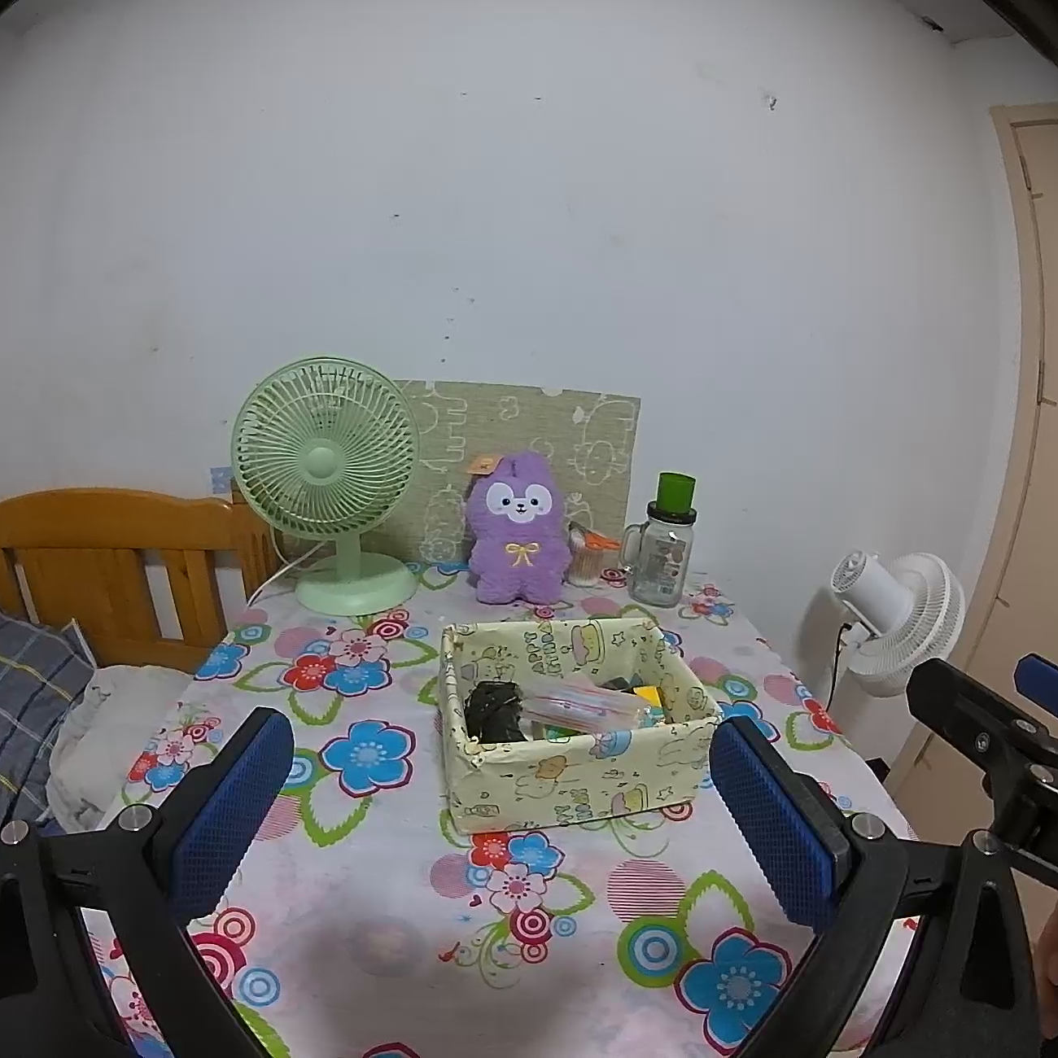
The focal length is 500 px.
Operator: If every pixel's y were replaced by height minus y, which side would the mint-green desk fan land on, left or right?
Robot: Left
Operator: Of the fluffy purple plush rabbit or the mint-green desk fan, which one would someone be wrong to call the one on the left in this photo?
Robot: The fluffy purple plush rabbit
